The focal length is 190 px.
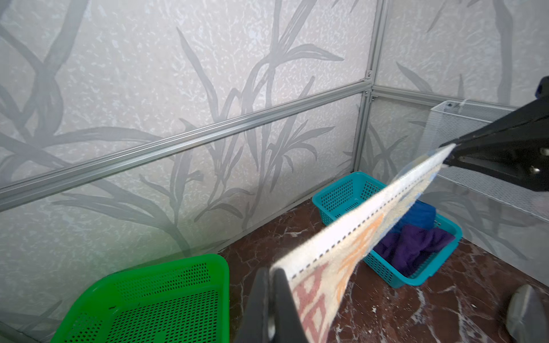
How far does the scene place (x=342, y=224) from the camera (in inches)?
4.22

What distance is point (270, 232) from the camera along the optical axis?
704 millimetres

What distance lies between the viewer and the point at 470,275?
1.760 ft

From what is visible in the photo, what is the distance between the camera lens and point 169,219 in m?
0.56

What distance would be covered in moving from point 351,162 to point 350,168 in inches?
1.17

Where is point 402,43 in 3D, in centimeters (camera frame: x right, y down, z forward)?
(42.5, -39.0, 63.5)

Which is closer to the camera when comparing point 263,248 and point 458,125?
point 458,125

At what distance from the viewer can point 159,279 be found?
53.2 centimetres

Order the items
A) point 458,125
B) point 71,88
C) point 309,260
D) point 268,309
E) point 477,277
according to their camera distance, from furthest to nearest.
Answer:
1. point 477,277
2. point 458,125
3. point 71,88
4. point 309,260
5. point 268,309

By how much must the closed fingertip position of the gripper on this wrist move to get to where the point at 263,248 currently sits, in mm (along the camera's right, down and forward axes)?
(-35, 197, 559)

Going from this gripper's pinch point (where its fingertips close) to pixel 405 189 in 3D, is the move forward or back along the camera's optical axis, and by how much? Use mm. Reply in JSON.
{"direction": "forward", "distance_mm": 63}

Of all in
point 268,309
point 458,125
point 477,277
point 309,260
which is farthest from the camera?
point 477,277

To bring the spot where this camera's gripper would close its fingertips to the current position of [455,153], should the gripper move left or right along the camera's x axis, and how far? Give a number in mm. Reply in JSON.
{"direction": "right", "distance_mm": 179}

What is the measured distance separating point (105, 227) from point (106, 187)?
105mm

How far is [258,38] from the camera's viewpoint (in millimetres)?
487

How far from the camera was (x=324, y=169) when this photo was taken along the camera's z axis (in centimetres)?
87.4

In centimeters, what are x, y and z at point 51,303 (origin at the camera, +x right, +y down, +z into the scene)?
(-54.8, 30.6, 47.4)

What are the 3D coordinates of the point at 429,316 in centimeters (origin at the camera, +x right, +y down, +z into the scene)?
(38.2, 33.4, 47.2)

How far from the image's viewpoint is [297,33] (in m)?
0.54

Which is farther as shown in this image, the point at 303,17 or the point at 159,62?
the point at 303,17

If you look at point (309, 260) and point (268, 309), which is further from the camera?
point (309, 260)

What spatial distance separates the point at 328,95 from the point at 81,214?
29.39 inches

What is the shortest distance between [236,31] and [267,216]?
0.59 meters

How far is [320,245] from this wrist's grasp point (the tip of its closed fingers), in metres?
0.03

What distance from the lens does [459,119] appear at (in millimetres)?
486

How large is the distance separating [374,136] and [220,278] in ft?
2.56

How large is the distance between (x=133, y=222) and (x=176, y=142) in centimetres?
24.0
